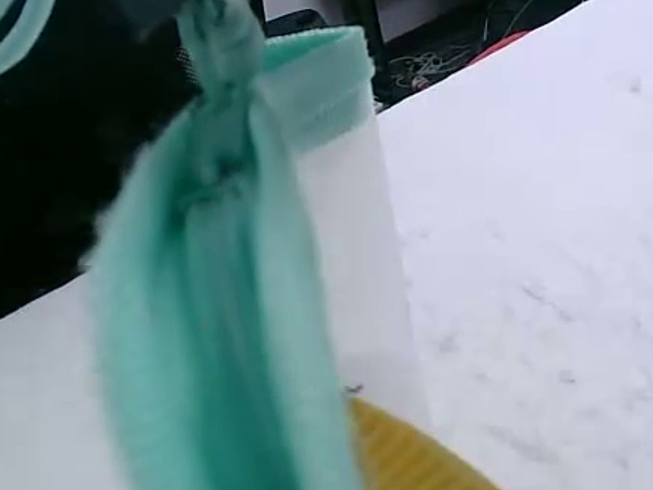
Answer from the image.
Of the translucent pouch located at (358, 278) and the surface at (457, 20), which lies nearer to the camera?
The translucent pouch located at (358, 278).

Estimate how far from the lens the surface at (625, 391) is. Round it. Spell it out.
Thirty centimetres.

How far does the camera sit from the surface at (602, 303)? Round it. Spell it out.
Thirty-five centimetres.

Camera distance of the surface at (433, 29)? Round it. Spell it out.
Two hundred forty-nine centimetres.

what's the gap in depth from the surface at (110, 477) to the surface at (418, 160)
Round it. Spell it out.
Seventeen centimetres.

So how far away from us is the surface at (462, 437) in this picture? Round it. Spell it out.
Thirty-one centimetres.

How long would a straight line from the surface at (433, 29) to the translucent pouch located at (358, 278) be? Round it. Spell it out.
Two hundred twenty-five centimetres.

Find the distance between the surface at (457, 20) and the surface at (625, 391). Round it. Spell it out.
Two hundred thirty-nine centimetres.

